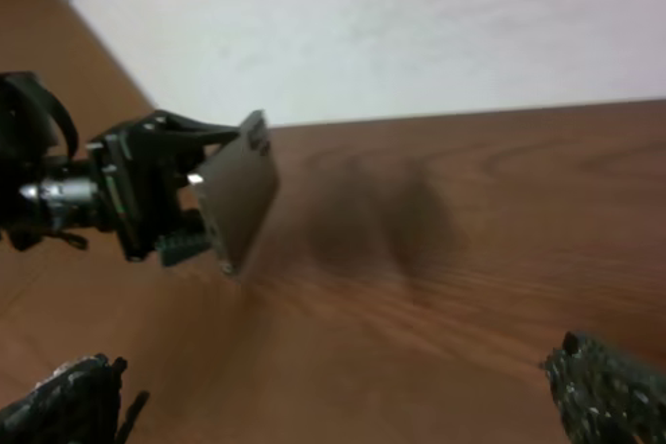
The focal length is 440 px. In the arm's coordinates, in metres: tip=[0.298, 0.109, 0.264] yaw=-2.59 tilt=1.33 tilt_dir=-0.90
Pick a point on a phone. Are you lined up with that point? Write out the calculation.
Phone: pixel (240, 193)
Where the gripper would land if lowered vertically: below the image
Error right in the image ~ -0.100 m
Error up in the image ~ 0.210 m
Image right, in the arm's axes = (cos(yaw), sin(yaw)) = (cos(-2.59), sin(-2.59)) = (-0.852, -0.524)
Image up, in the arm's axes = (-sin(yaw), cos(yaw)) = (0.524, -0.852)
Move = error right * image right + error up * image up = -0.100 * (-0.852, -0.524) + 0.210 * (0.524, -0.852) = (0.195, -0.127) m
Target = tip + move = (0.298, 0.109) + (0.195, -0.127) = (0.493, -0.018) m
Distance to move = sqrt(0.195**2 + (-0.127)**2) = 0.233 m
Lined up (within 0.02 m)? 0.233 >= 0.02, so no
